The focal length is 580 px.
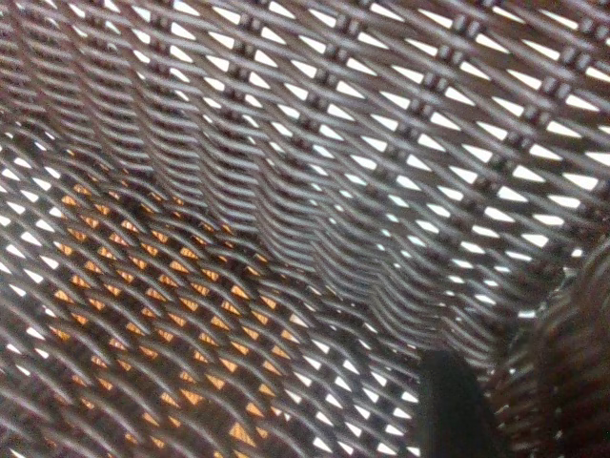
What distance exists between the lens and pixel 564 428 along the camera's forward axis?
4.70 inches

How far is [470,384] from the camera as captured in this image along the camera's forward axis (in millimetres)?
107

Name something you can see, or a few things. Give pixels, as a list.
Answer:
- black weave (333, 143)

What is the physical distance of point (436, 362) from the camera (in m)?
0.12
